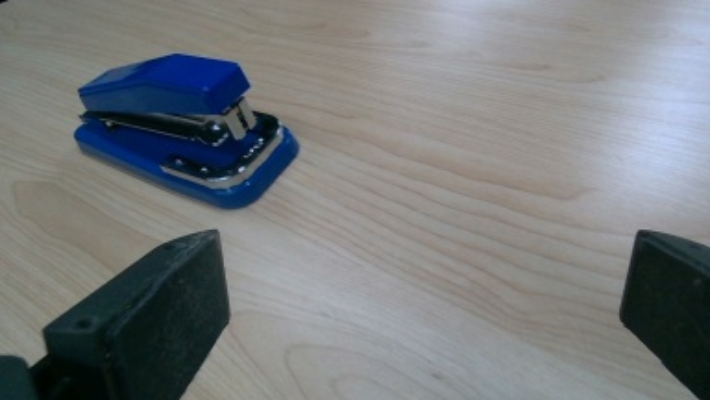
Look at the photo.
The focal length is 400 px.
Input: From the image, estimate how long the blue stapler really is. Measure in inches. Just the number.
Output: 4.5
